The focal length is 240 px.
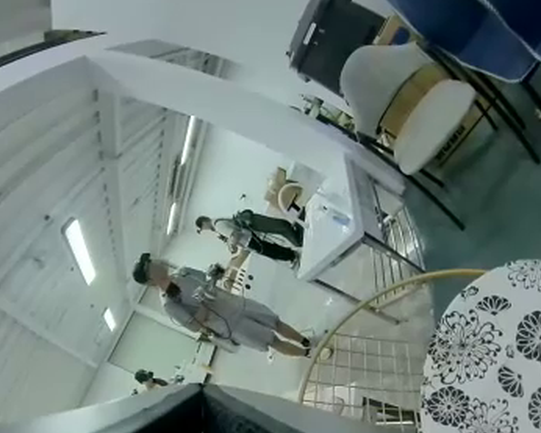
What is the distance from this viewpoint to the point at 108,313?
10.751 feet

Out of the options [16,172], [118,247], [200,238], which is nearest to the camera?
[16,172]

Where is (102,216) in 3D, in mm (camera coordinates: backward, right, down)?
(-2642, -2188, -91)

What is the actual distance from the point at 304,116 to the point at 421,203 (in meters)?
0.878

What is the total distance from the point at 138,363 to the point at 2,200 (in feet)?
12.370

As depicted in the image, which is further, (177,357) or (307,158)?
(177,357)

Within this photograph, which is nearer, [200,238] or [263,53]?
[263,53]

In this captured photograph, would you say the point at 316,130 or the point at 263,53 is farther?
the point at 263,53

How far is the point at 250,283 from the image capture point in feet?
12.020

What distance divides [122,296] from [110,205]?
2119 mm

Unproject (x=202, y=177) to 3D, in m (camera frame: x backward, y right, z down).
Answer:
(-4.729, -1.343, -0.827)

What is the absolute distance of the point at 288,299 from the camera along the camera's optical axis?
3.097 m

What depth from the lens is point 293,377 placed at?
1.987 meters

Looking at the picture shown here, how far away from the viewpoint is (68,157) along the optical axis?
167.9 cm

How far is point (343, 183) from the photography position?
132.1cm

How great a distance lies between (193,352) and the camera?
386.0 cm

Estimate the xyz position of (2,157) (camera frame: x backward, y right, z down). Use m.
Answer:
(-0.964, -1.703, -0.534)

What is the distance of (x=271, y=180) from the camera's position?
4.785 m

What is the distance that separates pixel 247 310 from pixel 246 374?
5.837 feet

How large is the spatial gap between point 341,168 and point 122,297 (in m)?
4.375

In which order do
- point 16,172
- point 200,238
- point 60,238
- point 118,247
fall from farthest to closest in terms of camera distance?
point 200,238, point 118,247, point 60,238, point 16,172

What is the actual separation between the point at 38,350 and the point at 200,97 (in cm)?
329.8

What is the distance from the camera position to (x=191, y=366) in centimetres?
367.9
